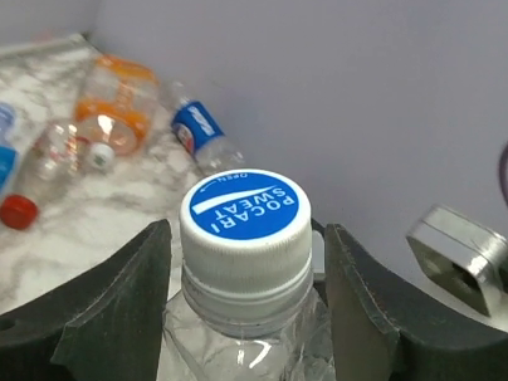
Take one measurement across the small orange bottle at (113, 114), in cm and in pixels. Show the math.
Physical span ≈ 9.8 cm
Endpoints: (77, 103), (149, 126)
Span in the image = √((149 − 77)² + (126 − 103)²) = 76 px
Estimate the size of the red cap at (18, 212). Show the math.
Physical span ≈ 3.7 cm
Endpoints: (5, 199), (30, 224)
Span in the image = √((30 − 5)² + (224 − 199)²) = 35 px
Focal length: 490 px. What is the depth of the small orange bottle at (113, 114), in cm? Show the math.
Distance from the camera = focal length × physical span / span in the image = 490 × 9.8 / 76 = 63.2 cm
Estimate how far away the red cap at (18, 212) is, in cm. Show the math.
Distance from the camera = focal length × physical span / span in the image = 490 × 3.7 / 35 = 51.8 cm
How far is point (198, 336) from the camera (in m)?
0.140
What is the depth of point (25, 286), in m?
0.507
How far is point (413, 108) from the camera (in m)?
0.669
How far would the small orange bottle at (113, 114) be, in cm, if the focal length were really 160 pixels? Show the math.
Distance from the camera = focal length × physical span / span in the image = 160 × 9.8 / 76 = 20.6 cm
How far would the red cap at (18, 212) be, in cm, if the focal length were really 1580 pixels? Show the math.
Distance from the camera = focal length × physical span / span in the image = 1580 × 3.7 / 35 = 167.0 cm
